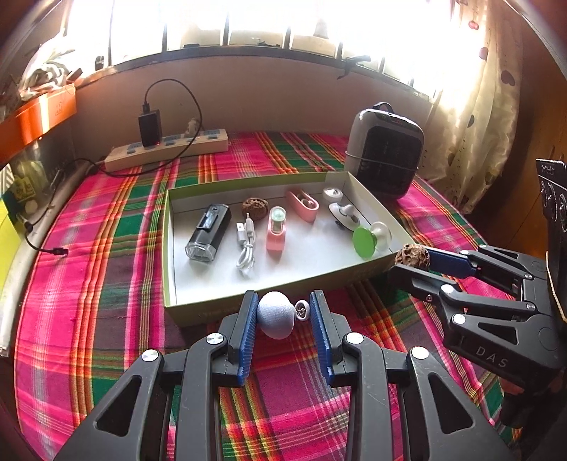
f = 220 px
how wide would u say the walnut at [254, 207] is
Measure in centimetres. 3.0
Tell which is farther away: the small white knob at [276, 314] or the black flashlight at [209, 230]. black flashlight
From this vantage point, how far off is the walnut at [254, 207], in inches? 9.0
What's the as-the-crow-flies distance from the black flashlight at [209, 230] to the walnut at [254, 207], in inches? 2.2
